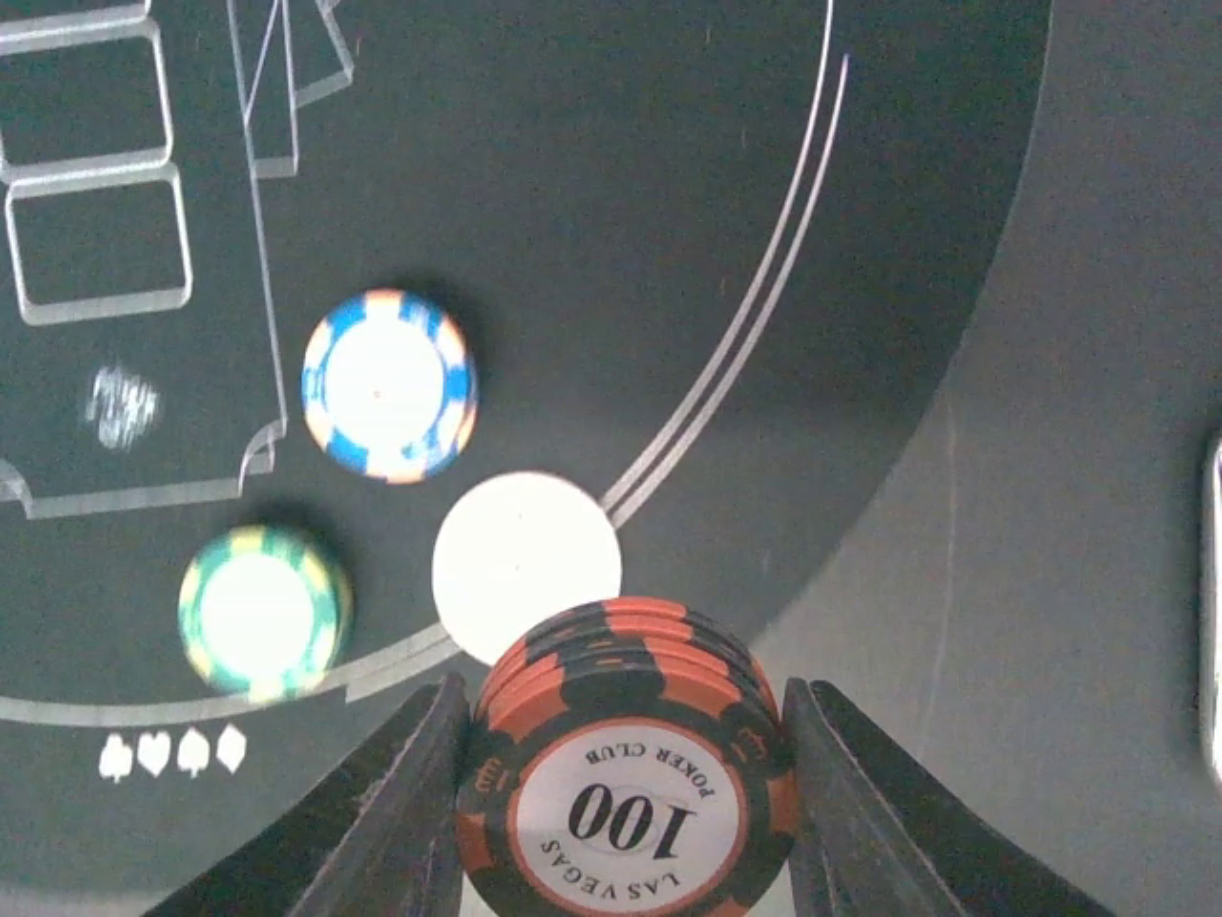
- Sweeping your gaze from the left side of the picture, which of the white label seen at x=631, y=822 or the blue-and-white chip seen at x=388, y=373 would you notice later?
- The white label.
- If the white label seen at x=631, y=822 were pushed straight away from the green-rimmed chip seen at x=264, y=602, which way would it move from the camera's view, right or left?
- Right.
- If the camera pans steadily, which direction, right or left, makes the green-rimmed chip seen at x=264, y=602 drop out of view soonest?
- Right.
